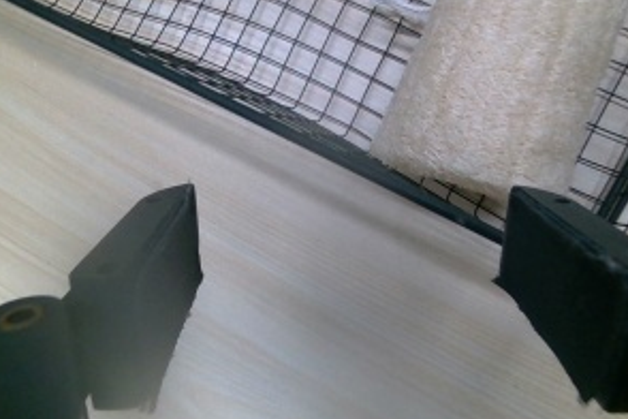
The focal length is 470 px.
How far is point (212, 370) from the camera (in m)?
0.22
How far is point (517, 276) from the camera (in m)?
0.09
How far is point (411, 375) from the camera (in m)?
0.20
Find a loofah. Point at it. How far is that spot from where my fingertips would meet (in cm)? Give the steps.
Where the fingertips would meet: pixel (345, 212), depth ≈ 11.2 cm
Loofah: pixel (507, 58), depth ≈ 13.1 cm
Forward = object depth − fingertip depth = 13.1 − 11.2 = 1.9 cm
Right of the fingertips ≈ 4.7 cm
Down from the fingertips ≈ -4.2 cm
Distance = √(forward² + right² + down²) = √(1.9² + 4.7² + (-4.2)²) = 6.6 cm
